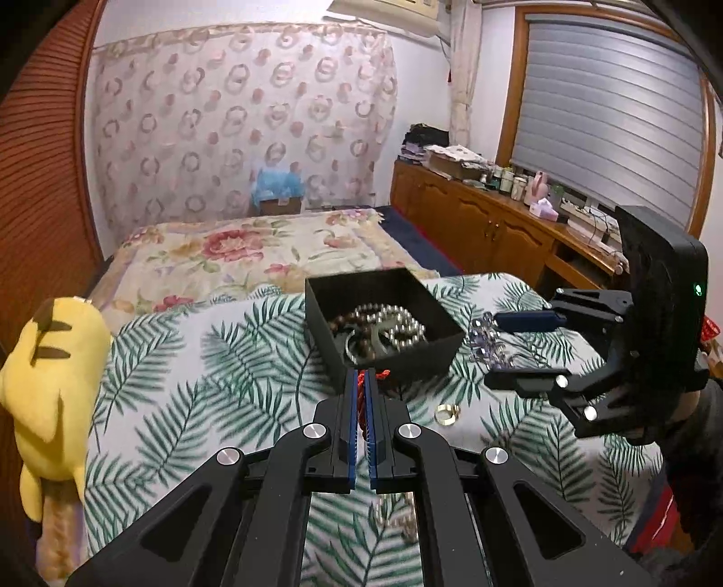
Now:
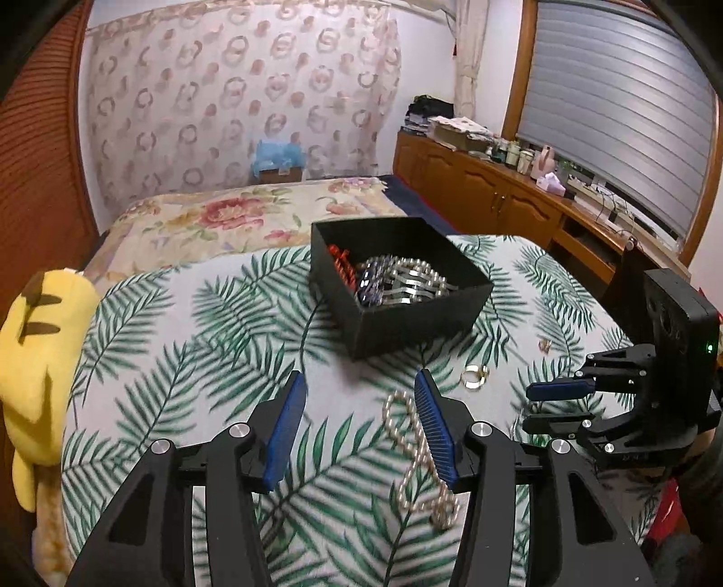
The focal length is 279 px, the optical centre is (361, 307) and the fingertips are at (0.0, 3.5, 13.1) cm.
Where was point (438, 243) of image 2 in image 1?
[420, 292]
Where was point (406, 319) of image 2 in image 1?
[386, 364]
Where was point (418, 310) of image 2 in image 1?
[398, 356]
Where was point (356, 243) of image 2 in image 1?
[344, 293]
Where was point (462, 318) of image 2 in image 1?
[437, 362]
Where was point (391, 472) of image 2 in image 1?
[370, 494]
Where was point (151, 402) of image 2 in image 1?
[168, 433]
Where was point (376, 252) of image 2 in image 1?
[363, 300]
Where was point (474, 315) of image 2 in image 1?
[450, 359]
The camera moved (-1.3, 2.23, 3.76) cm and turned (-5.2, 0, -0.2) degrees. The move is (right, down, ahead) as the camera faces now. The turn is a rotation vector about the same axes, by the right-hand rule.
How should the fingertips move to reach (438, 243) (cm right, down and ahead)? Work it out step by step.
In image 1: (420, 292)
Lens distortion: too large to triangulate
Depth by eye ≈ 28.0 cm
Right of the camera ≈ 8.1 cm
Down from the camera ≈ -6.7 cm
Offset = (right, down, depth) − fingertips = (8.1, -6.7, 28.0) − (0.0, 3.5, 13.1) = (8.1, -10.2, 14.9) cm
Between the fingers? no
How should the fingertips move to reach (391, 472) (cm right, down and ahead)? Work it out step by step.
In image 1: (370, 494)
Lens distortion: too large to triangulate
Depth by eye ≈ 15.5 cm
Right of the camera ≈ 1.9 cm
Down from the camera ≈ 10.6 cm
Offset = (right, down, depth) − fingertips = (1.9, 10.6, 15.5) − (0.0, 3.5, 13.1) = (1.9, 7.1, 2.4) cm
Between the fingers? no
